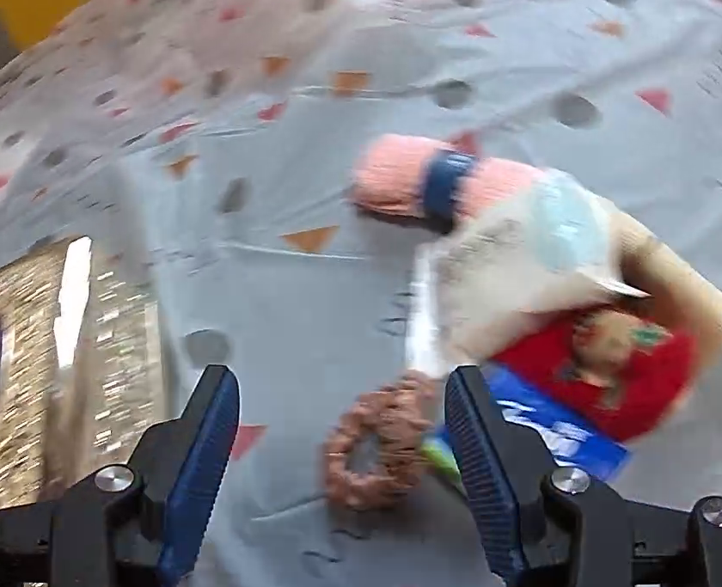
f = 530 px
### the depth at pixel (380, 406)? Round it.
Around 24 cm

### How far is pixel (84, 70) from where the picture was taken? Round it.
Around 66 cm

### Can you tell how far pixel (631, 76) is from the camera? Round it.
Around 33 cm

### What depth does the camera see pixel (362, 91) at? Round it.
Around 38 cm

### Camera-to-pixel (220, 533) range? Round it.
Around 24 cm

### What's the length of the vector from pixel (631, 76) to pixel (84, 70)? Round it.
Around 71 cm

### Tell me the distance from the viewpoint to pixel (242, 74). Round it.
Around 46 cm

